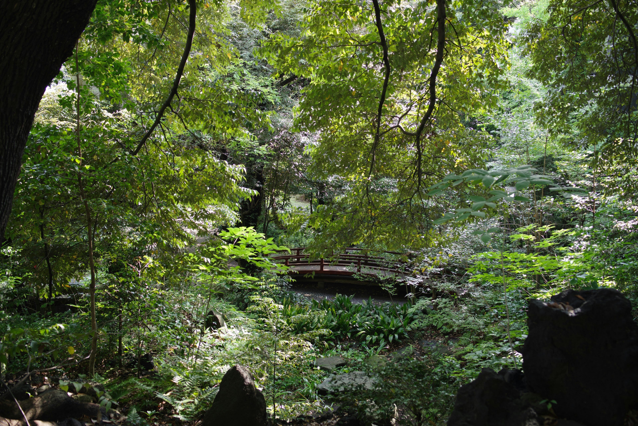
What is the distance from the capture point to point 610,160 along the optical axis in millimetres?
5359

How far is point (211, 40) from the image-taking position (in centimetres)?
773

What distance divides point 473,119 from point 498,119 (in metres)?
6.80

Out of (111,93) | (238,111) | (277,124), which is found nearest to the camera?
(111,93)

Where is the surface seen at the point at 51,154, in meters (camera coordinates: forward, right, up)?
(3.69, -2.67, 0.58)

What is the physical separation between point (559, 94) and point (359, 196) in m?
3.84

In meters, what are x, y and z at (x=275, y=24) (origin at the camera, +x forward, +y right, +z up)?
(15.36, -1.79, 7.81)

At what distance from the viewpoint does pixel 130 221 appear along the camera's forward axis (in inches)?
160

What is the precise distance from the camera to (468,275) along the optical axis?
31.3 ft

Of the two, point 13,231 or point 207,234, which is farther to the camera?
point 207,234

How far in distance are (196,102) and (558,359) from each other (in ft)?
17.0

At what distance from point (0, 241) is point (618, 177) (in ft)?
25.4

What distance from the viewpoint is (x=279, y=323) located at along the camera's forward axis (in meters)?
4.95

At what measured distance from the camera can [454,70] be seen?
199 inches

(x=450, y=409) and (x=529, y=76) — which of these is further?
(x=529, y=76)

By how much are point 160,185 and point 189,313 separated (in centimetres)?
303

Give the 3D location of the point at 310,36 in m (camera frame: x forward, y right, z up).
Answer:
(5.13, -0.12, 2.45)

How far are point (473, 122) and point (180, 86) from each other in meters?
18.1

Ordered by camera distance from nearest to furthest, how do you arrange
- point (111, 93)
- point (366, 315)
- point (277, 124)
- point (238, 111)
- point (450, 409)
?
point (450, 409), point (111, 93), point (238, 111), point (366, 315), point (277, 124)

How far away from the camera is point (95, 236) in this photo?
4.07m

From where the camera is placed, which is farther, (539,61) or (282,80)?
(282,80)

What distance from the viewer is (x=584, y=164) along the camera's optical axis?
8.13m

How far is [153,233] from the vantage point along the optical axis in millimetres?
4145
